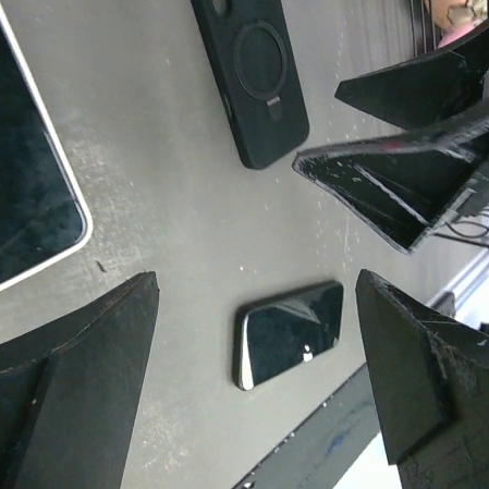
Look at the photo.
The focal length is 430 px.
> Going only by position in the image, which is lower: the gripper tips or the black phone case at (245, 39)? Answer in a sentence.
The gripper tips are lower in the image.
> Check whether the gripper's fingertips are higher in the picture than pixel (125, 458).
Yes.
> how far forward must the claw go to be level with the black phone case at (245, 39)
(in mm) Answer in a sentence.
The along-axis distance from the fingertips to the black phone case at (245, 39) works out to 209 mm.
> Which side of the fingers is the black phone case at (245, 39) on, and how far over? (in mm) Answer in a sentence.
Centering the tool tip on the black phone case at (245, 39) calls for a sideways translation of 8 mm left.
